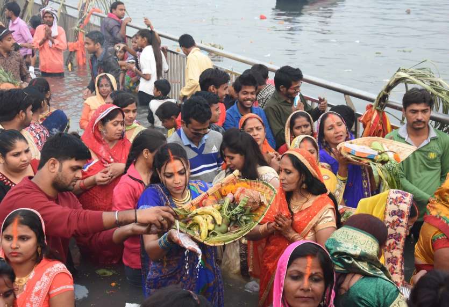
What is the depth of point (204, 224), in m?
3.40
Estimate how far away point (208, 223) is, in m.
3.41
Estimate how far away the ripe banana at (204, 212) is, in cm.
344.5
